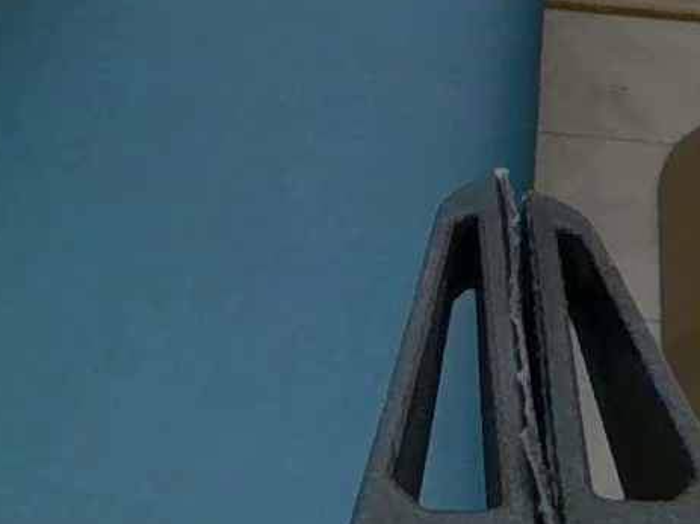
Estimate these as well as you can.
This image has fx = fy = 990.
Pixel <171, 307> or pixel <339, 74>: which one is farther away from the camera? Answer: Pixel <339, 74> is the more distant one.
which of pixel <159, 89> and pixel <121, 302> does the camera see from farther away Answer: Pixel <159, 89>, by depth.
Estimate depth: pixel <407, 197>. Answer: Somewhere near 723 mm.
